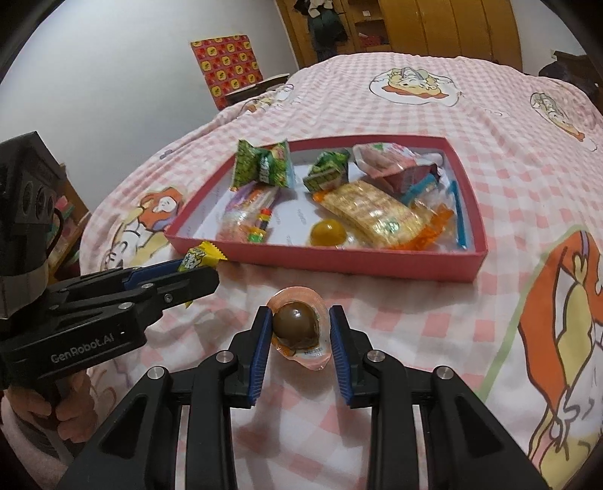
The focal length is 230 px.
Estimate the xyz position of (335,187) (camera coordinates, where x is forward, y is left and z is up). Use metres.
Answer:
(0.206, -0.030, 0.060)

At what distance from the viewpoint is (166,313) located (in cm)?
19.1

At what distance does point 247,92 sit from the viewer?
173.2cm

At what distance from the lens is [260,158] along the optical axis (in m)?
0.221

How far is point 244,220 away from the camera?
8.13 inches

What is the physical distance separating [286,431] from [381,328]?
0.283ft

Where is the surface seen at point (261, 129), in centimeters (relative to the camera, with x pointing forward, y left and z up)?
(40.6, 7.9, 24.2)

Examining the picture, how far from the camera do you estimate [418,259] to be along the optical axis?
0.128m

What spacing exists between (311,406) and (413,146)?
0.269 meters

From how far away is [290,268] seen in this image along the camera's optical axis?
18.3 centimetres

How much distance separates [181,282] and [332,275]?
0.340 feet

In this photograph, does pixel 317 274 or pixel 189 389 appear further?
pixel 317 274

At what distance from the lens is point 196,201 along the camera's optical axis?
0.830 feet

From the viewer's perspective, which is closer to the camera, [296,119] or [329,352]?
[329,352]

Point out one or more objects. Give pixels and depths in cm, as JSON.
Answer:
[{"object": "red tray", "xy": [338, 260], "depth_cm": 15.2}, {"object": "brown jelly cup", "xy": [296, 324], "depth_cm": 10.9}, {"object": "yellow packet", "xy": [197, 258], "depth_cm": 14.0}]

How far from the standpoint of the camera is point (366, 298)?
150 mm

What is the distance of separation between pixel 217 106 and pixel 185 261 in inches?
88.05

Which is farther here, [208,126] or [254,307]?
[208,126]
